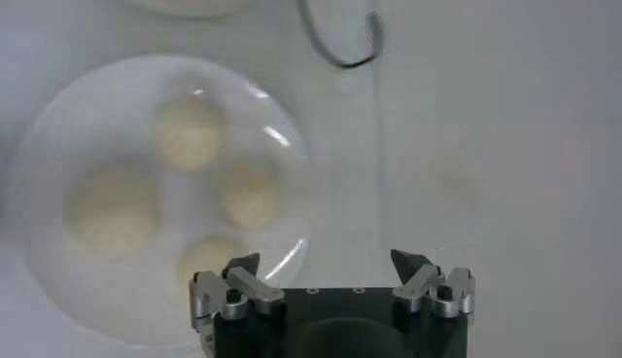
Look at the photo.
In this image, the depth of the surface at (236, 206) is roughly 16 in.
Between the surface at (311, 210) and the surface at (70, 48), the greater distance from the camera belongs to the surface at (311, 210).
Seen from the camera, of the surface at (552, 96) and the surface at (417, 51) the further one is the surface at (417, 51).
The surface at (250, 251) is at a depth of 16 in.
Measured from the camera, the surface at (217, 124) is 16 in away.
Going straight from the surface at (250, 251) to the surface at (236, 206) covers 2 in.
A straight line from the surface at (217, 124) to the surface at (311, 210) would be 7 in long.
